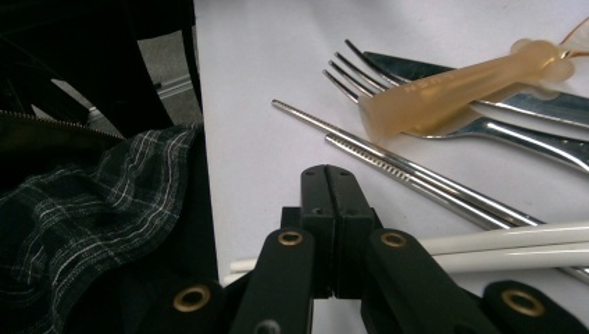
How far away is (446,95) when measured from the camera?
11.5cm

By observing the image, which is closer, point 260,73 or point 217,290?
point 217,290

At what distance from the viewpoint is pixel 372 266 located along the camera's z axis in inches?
2.47

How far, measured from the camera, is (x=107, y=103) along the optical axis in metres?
0.295

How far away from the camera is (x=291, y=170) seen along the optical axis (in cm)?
13.5

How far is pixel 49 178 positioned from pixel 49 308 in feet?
0.298

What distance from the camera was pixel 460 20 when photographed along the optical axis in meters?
0.152

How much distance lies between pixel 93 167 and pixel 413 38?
24.3 centimetres

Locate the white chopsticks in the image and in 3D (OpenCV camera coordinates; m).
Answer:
(502,249), at (0.055, 0.022, 0.079)

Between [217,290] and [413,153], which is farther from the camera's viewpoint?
[413,153]

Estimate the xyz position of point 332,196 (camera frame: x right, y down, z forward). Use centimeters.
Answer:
(1.0, 0.8, 8.1)

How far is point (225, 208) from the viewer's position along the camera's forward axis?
0.440 feet

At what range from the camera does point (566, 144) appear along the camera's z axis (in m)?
0.105

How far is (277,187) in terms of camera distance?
133mm

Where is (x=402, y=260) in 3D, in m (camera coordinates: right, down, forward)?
(0.021, 0.018, 0.059)

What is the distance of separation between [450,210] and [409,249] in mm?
59

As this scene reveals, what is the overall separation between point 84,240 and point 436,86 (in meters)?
0.205

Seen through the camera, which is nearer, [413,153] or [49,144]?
[413,153]
